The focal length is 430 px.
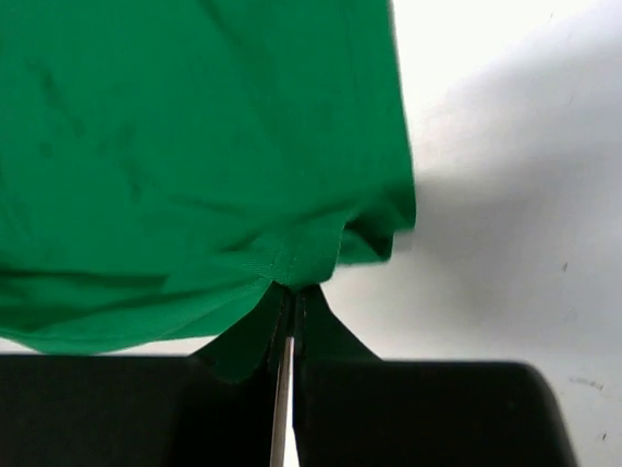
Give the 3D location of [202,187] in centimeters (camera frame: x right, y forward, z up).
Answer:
(-5.8, 22.7, 2.4)

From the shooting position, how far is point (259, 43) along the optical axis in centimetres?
19.1

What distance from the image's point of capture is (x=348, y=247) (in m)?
0.21

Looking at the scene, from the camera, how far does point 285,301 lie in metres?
0.11

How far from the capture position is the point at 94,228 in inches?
10.55

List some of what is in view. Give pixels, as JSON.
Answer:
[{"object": "hem", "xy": [305, 253]}]

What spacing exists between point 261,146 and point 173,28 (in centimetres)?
6.7

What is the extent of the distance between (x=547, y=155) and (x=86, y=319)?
0.971 ft

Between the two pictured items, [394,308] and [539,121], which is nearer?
[539,121]

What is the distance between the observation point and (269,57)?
0.19 m

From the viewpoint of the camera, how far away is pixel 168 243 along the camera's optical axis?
25.5 centimetres

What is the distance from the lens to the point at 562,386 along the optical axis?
0.708ft

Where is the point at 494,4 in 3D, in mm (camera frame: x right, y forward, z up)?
(69, 159, 86)

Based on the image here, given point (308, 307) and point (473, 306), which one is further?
point (473, 306)

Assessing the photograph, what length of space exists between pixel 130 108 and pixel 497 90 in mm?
177

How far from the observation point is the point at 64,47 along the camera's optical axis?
0.716 ft

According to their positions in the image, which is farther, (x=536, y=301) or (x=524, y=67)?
(x=536, y=301)

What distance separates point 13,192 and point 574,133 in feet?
1.03
